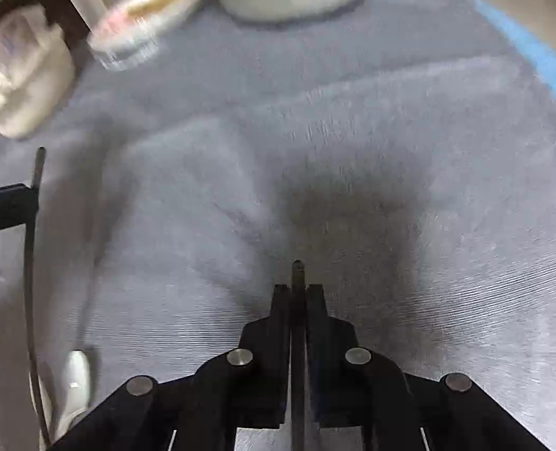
Question: Find out if the spot at [58, 107] is farther than 0.2 m from the camera
Return a boolean.
Answer: True

Question: Camera distance of the spot at [133, 183]?
Answer: Around 0.23 m

Question: what is distance of the spot at [114, 69] to the camera
Answer: Around 0.33 m

